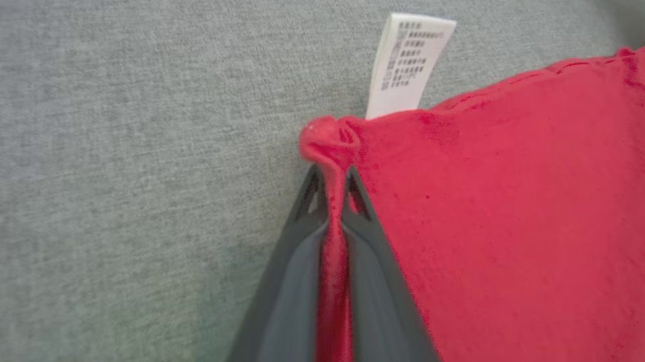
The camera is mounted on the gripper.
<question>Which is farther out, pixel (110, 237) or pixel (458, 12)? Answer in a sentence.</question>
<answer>It would be pixel (458, 12).</answer>
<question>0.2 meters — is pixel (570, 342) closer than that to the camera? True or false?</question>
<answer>True</answer>
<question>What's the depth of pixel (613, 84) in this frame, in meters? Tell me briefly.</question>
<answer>0.163 meters.</answer>
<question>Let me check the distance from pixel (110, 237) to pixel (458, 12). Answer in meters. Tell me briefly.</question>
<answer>0.173 meters or so.</answer>
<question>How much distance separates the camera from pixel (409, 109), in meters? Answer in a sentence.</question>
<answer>The camera is 0.116 meters from pixel (409, 109).</answer>
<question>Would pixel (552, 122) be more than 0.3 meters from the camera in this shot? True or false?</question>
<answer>False</answer>
